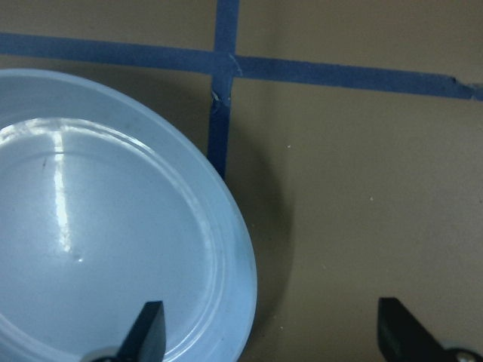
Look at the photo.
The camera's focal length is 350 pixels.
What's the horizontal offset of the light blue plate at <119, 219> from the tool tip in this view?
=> left 7.8 centimetres
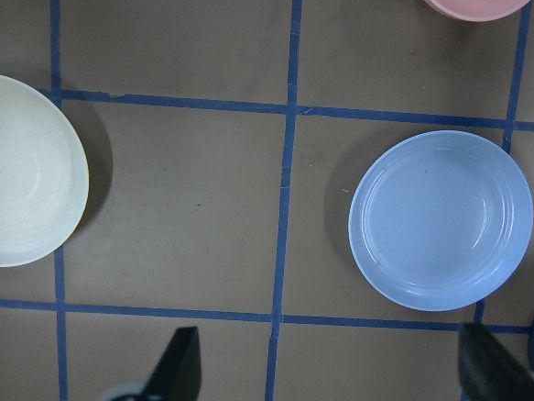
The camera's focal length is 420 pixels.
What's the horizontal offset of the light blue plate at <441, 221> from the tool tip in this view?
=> right 15.1 centimetres
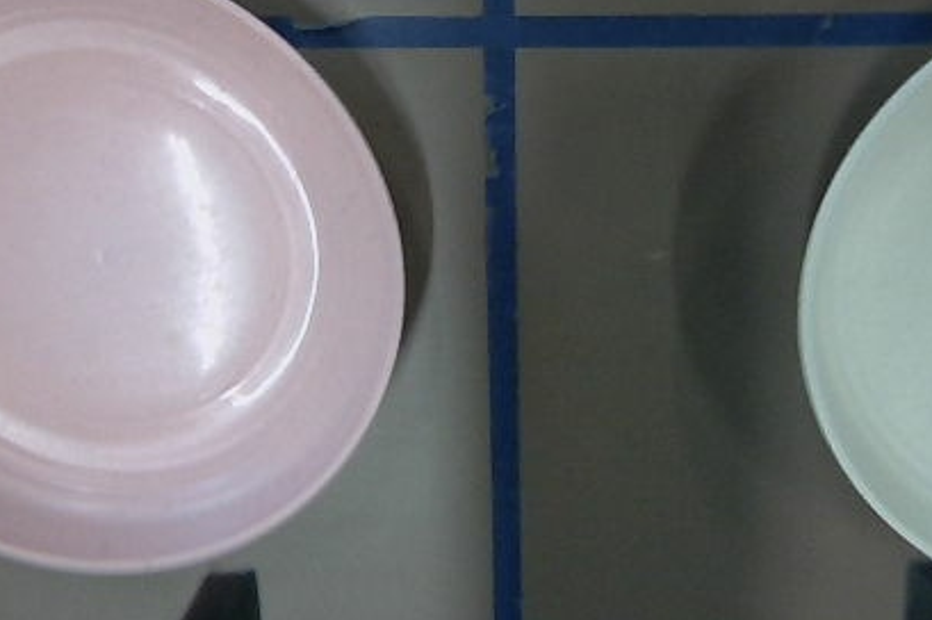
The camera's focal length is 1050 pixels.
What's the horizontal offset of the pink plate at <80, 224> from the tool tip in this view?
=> left 14.2 centimetres
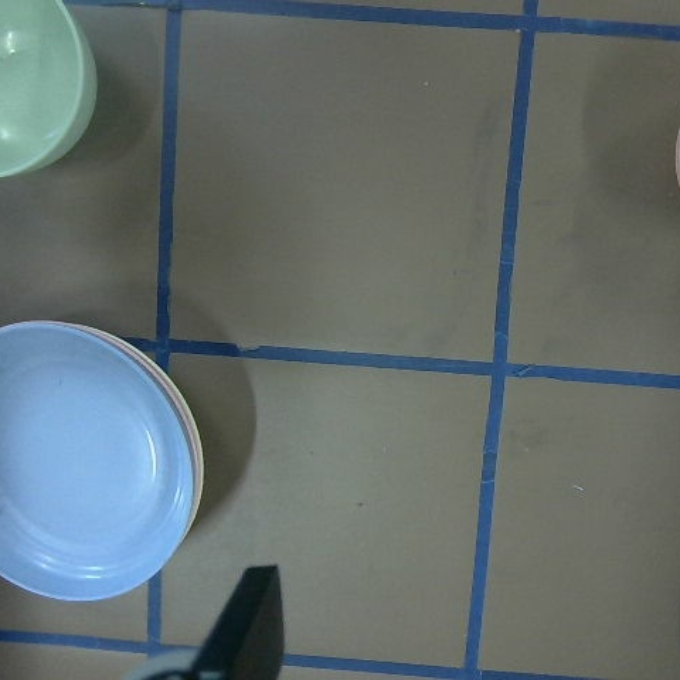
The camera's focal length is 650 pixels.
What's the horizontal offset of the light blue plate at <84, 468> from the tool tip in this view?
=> left 27.0 centimetres
